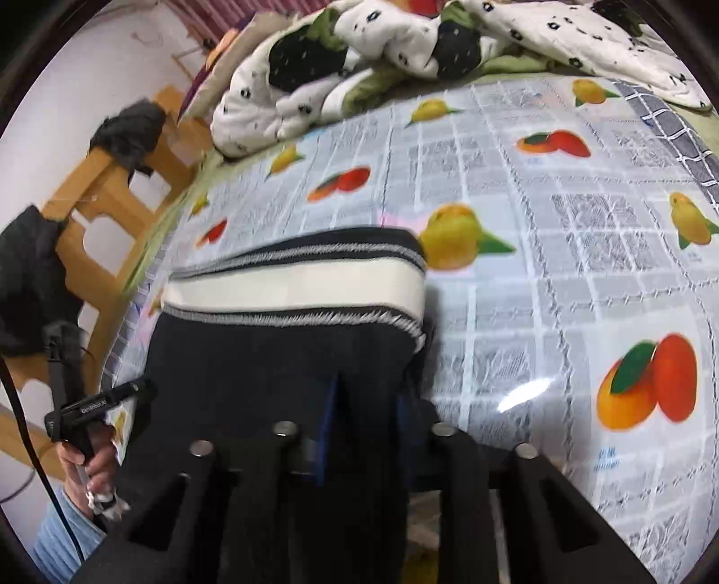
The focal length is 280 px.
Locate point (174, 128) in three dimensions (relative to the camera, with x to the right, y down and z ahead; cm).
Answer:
(-74.3, -69.4, 72.0)

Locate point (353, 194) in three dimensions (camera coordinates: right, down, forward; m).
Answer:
(-0.011, -0.117, 0.275)

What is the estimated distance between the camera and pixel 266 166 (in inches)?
16.56

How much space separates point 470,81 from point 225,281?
0.48 metres

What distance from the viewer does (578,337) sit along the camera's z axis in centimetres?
12.4

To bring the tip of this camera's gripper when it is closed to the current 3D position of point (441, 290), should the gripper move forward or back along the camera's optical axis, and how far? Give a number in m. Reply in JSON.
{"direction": "forward", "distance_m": 0.051}

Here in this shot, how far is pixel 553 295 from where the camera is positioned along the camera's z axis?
0.469 ft

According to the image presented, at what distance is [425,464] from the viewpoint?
0.224 ft

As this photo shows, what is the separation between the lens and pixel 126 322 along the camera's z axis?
429 millimetres

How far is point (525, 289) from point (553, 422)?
0.08 metres

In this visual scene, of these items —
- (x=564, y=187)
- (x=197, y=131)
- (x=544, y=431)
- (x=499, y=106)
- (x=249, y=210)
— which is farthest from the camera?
(x=197, y=131)

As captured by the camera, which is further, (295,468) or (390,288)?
(390,288)

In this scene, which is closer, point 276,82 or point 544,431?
point 544,431

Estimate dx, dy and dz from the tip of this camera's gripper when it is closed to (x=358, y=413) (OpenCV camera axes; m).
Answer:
(-0.004, 0.010, -0.015)

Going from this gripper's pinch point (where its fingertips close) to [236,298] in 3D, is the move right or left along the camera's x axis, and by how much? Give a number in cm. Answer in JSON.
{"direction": "left", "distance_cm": 9.0}

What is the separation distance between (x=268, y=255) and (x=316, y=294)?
5.4 cm

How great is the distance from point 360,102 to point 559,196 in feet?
1.22

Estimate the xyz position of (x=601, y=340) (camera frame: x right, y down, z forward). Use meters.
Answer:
(0.136, 0.020, 0.115)

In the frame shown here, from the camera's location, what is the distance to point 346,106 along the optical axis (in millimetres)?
377

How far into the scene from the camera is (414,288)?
0.13m

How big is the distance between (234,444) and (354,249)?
0.368 feet

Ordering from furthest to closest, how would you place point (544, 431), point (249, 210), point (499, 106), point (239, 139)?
point (239, 139)
point (249, 210)
point (499, 106)
point (544, 431)

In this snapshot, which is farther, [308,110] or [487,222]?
[308,110]

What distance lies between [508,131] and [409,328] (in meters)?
0.26

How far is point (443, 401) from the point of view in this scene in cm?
14.5

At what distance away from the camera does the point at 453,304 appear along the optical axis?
6.77 inches

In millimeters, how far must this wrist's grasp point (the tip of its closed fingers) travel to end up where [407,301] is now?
43
